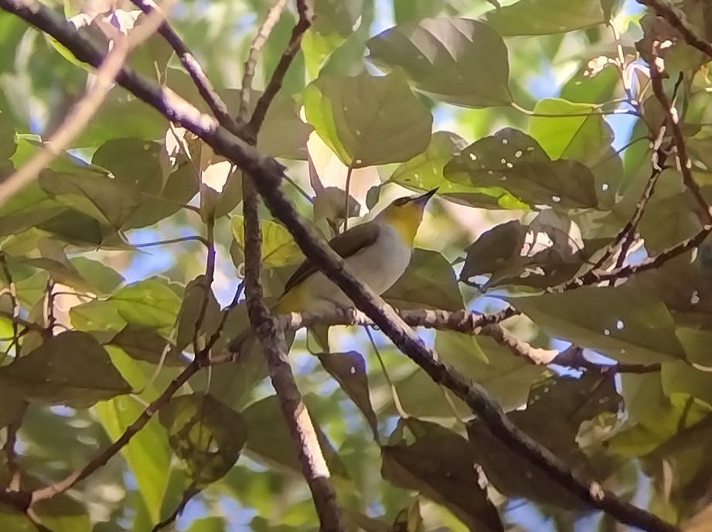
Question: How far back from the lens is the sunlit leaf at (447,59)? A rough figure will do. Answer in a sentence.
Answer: I'd estimate 18 inches.

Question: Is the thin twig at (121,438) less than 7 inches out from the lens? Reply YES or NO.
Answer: NO

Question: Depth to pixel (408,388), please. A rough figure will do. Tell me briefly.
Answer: 19 inches from the camera.

